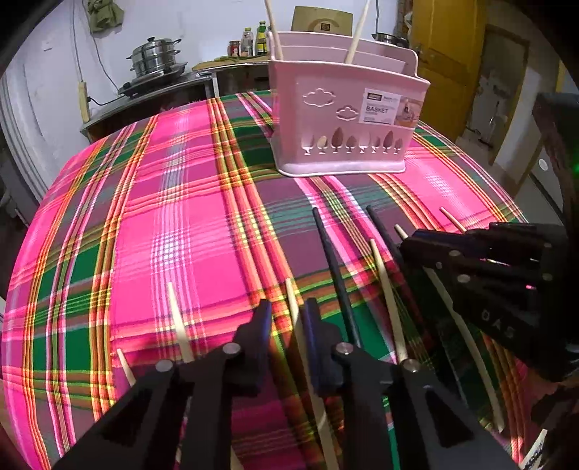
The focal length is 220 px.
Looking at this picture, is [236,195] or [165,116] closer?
[236,195]

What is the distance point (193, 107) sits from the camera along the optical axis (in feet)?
1.182

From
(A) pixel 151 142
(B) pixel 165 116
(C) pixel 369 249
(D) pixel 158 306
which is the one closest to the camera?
(D) pixel 158 306

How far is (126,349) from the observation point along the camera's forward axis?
105 mm

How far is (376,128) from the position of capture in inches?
6.76

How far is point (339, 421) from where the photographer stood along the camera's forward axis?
0.088 m

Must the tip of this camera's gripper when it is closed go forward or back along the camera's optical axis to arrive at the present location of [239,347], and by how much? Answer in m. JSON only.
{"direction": "back", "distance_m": 0.053}

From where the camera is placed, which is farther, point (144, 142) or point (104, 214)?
point (144, 142)

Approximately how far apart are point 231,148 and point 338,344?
9.39 inches

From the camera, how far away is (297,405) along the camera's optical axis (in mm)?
94

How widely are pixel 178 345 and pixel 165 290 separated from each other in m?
0.039

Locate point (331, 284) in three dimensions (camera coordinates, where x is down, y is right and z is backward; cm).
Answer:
(2.3, 2.8, -13.6)

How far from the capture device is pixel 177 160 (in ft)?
0.751

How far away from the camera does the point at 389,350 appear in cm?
11.0

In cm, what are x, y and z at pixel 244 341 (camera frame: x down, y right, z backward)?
(3.7, -1.7, -8.3)

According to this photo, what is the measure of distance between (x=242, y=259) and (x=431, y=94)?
170.9cm

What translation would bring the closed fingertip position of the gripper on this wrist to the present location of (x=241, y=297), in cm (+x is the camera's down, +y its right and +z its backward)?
(-0.5, -2.7, 0.0)

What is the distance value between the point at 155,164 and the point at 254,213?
0.167m

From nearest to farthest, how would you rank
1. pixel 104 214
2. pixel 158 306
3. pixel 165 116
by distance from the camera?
pixel 158 306 → pixel 104 214 → pixel 165 116

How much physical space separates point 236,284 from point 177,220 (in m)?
0.081

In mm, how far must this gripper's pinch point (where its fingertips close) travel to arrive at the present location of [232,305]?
32

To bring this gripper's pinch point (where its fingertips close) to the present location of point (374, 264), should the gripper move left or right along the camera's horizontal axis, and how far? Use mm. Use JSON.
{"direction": "right", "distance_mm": 61}

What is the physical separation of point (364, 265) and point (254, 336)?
0.298 ft

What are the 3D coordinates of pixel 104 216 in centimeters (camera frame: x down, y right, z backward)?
(-3.4, -19.3, -17.7)

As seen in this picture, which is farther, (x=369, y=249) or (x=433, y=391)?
(x=369, y=249)

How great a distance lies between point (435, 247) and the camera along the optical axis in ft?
0.380

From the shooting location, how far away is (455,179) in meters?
0.213
